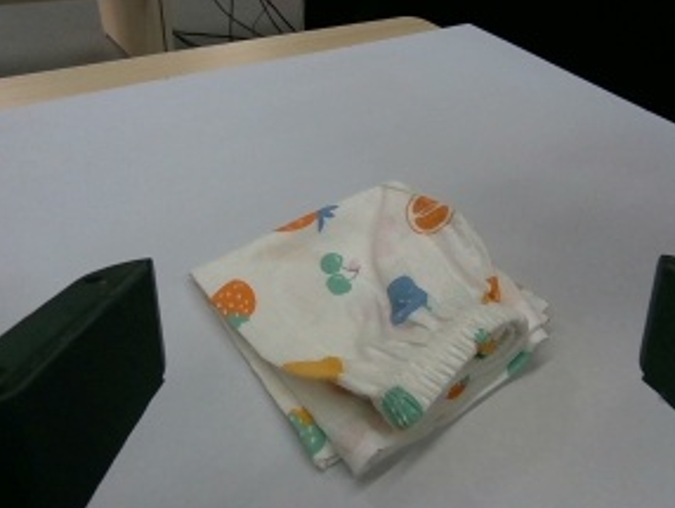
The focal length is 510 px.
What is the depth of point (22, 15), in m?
2.121
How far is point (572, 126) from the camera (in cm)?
48.5
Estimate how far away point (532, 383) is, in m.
0.256
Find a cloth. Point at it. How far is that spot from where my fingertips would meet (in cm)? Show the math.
Where the fingertips would meet: at (407, 268), depth ≈ 11.2 cm
Cloth: at (367, 303), depth ≈ 26.6 cm
Ahead = object depth - fingertip depth = 26.6 - 11.2 = 15.4 cm
Right of the fingertips ≈ -0.6 cm
Down from the fingertips ≈ 2.8 cm
Straight-line distance = √(ahead² + right² + down²) = √(15.4² + (-0.6)² + 2.8²) = 15.7 cm
